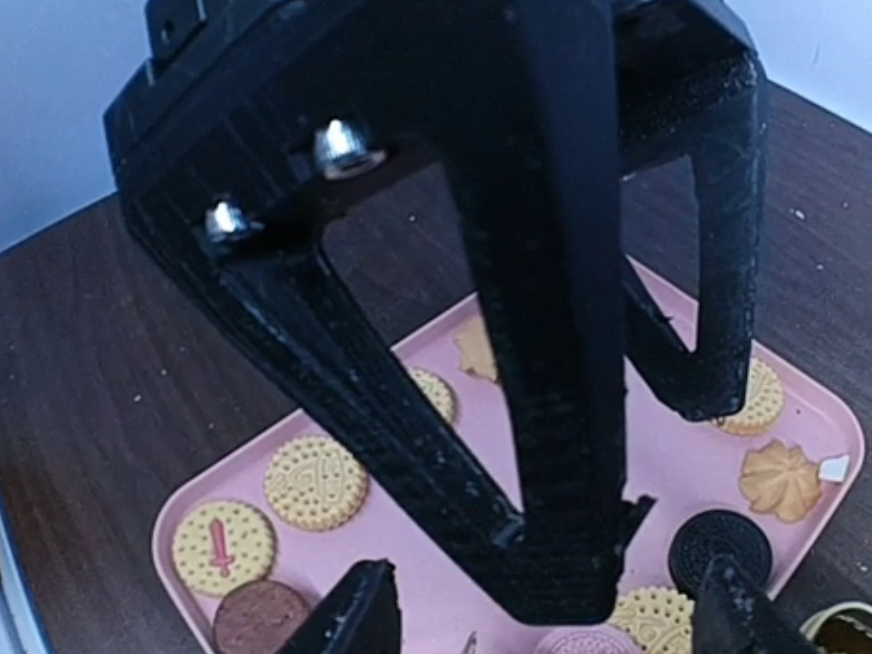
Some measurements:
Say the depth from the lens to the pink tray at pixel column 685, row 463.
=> The camera is 29.9 cm from the pink tray at pixel column 685, row 463.
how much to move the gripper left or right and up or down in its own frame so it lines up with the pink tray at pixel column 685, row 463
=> The in-plane displacement from the gripper axis to the pink tray at pixel column 685, row 463 amounts to 7.1 cm right and 13.1 cm down.
